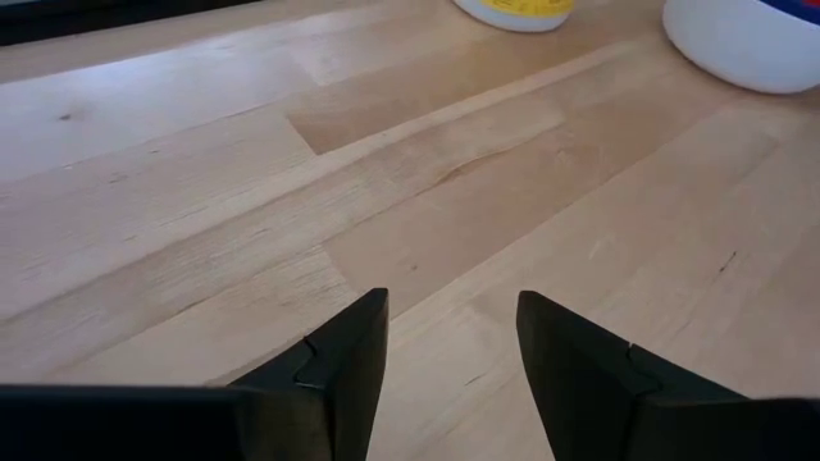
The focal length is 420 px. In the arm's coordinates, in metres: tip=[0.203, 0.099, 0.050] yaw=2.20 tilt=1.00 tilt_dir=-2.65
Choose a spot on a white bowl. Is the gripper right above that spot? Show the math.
White bowl: pixel (752, 44)
Going straight down, the gripper lands at: (409, 373)
Gap right in the image ≈ 0.238 m
Gap up in the image ≈ 0.236 m
Image right, in the arm's axes = (cos(yaw), sin(yaw)) = (cos(2.20), sin(2.20)) = (-0.589, 0.808)
Image up, in the arm's axes = (-sin(yaw), cos(yaw)) = (-0.808, -0.589)
Move = gap right × image right + gap up × image up = 0.238 × (-0.589, 0.808) + 0.236 × (-0.808, -0.589) = (-0.331, 0.053) m
Target = tip + move = (0.203, 0.099) + (-0.331, 0.053) = (-0.128, 0.152) m
Distance to move = √((-0.331)² + 0.053²) = 0.335 m
Lined up (within 0.02 m)? 0.335 ≥ 0.02, so no
